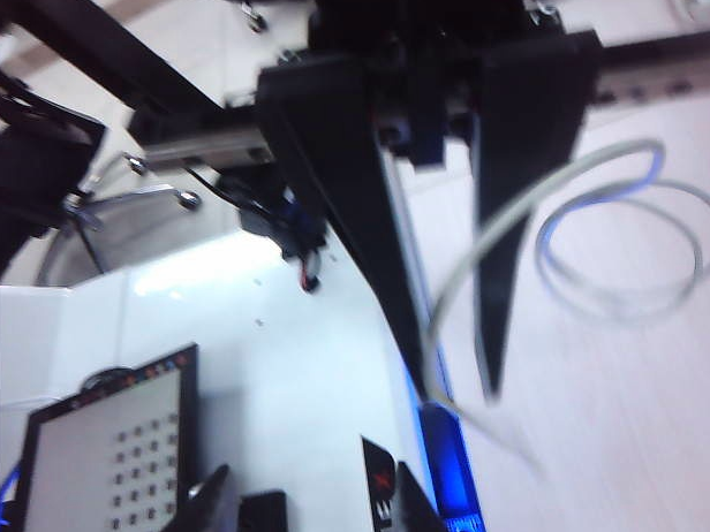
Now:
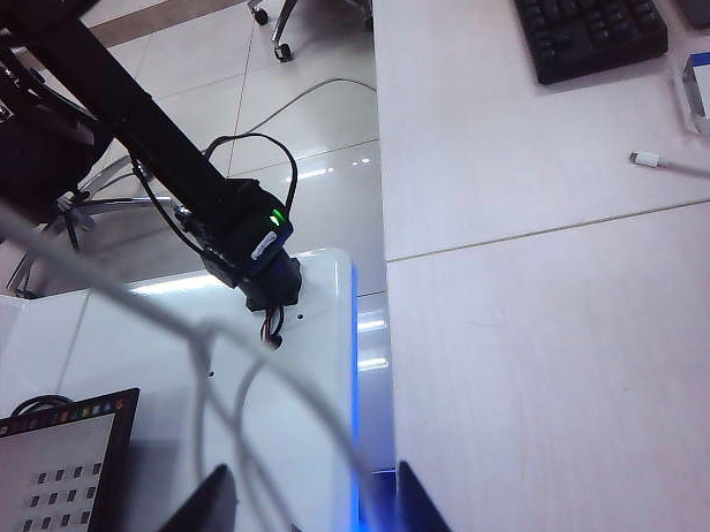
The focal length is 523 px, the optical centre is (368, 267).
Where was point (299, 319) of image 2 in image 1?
[332, 262]
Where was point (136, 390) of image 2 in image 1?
[195, 346]
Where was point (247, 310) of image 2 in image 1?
[281, 260]
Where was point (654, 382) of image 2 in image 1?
[680, 258]
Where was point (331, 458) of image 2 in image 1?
[387, 377]
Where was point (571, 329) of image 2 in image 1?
[594, 225]
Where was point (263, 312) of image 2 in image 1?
[296, 258]
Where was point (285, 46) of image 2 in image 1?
[258, 17]
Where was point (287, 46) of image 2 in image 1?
[260, 16]
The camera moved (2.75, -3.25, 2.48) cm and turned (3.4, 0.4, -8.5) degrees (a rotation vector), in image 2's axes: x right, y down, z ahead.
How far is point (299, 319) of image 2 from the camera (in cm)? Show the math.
Same point in image 1: (332, 262)
Lens distortion: small
Corrected for the turn = (332, 262) rotated by (-3.4, -0.4, 8.5) degrees = (327, 287)
Disparity in y = 287 − 319 = -32 px
Pixels from centre = 287 − 267 = 20 px
Depth = (focal length × move down − pixels from centre × move ahead) ÷ disparity = (523 × (-3.25) − 20 × 2.48) ÷ (-32) = (-1699.75 − 49.6) ÷ (-32) = -1749.35 ÷ (-32) = 54.7 cm
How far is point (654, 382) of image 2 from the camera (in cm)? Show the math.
Same point in image 1: (680, 258)
Lens distortion: small
Corrected for the turn = (680, 258) rotated by (-3.4, -0.4, 8.5) degrees = (672, 335)
Disparity in y = 335 − 382 = -47 px
Pixels from centre = 335 − 267 = 68 px
Depth = (focal length × move down − pixels from centre × move ahead) ÷ disparity = (523 × (-3.25) − 68 × 2.48) ÷ (-47) = (-1699.75 − 168.64) ÷ (-47) = -1868.39 ÷ (-47) = 39.8 cm
